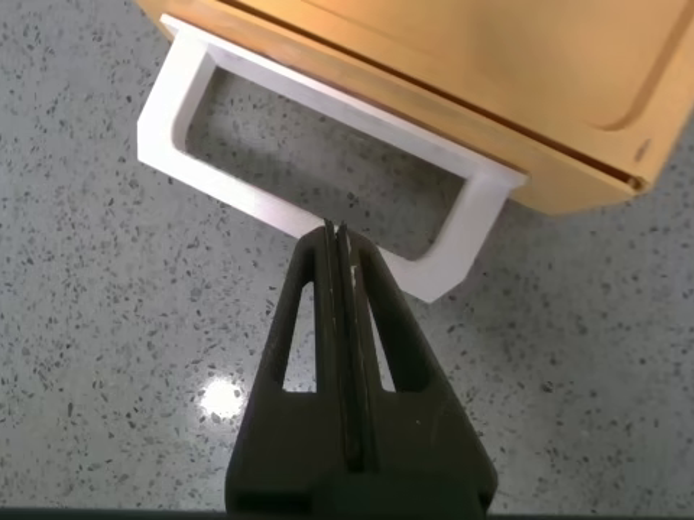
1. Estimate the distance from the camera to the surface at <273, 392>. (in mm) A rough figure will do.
approx. 78 mm
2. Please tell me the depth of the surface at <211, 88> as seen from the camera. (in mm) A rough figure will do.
approx. 227 mm
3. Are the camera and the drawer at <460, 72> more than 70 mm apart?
yes
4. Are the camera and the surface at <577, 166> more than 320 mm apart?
no
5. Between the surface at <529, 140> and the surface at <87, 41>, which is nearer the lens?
the surface at <529, 140>
